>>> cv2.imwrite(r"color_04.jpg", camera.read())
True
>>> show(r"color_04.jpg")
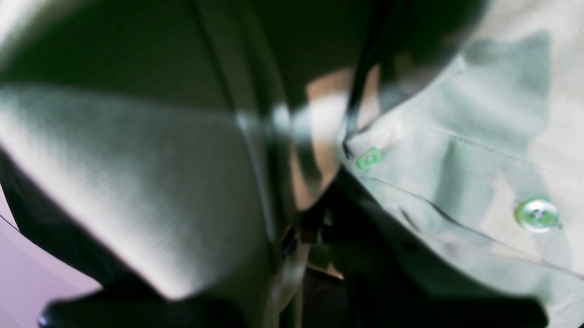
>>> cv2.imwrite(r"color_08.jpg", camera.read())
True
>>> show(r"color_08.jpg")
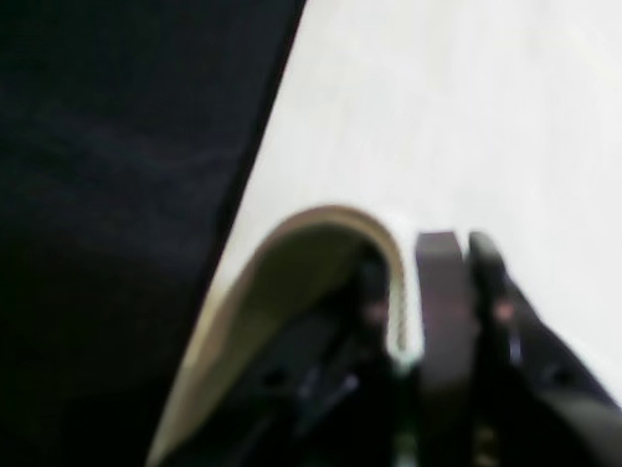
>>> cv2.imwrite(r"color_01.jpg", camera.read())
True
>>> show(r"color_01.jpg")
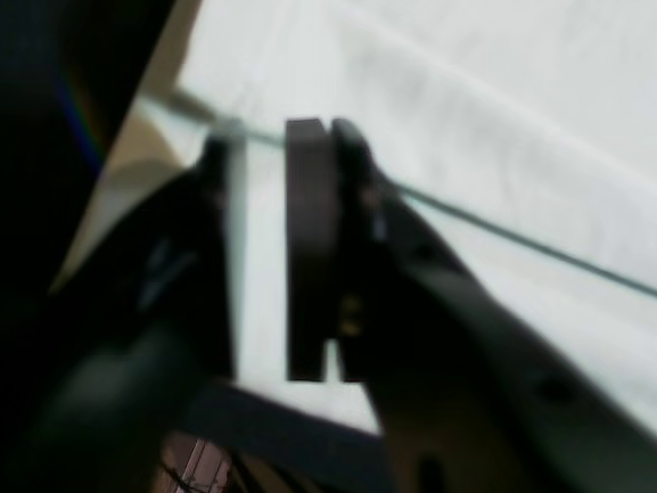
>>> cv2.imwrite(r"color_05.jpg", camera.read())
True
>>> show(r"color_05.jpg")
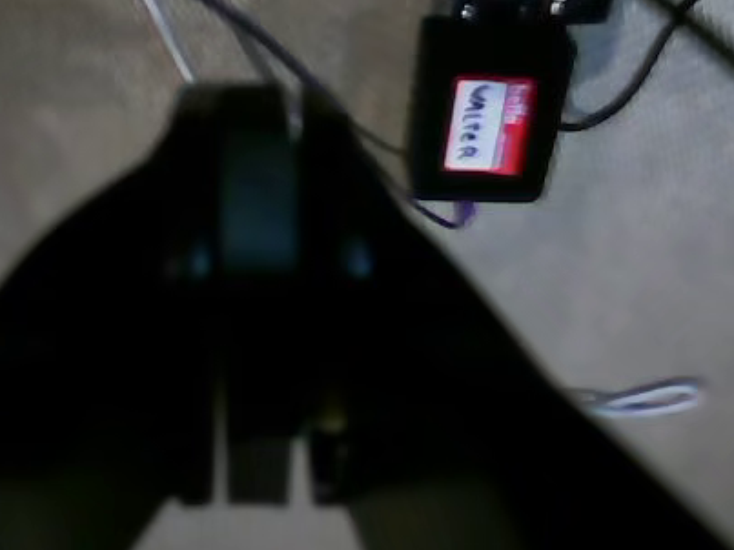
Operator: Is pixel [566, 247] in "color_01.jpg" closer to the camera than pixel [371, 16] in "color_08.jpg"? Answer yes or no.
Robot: Yes.
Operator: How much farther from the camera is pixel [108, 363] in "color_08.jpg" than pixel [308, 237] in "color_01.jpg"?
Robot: 86 millimetres.
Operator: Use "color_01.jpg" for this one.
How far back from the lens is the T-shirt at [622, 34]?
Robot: 192 millimetres.
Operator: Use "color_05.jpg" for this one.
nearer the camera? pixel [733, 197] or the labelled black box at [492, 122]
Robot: The labelled black box at [492, 122].
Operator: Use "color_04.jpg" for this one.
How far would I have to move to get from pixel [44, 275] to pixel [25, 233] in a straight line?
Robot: 98 millimetres.
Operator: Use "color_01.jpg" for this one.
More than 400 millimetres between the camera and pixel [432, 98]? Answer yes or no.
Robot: No.
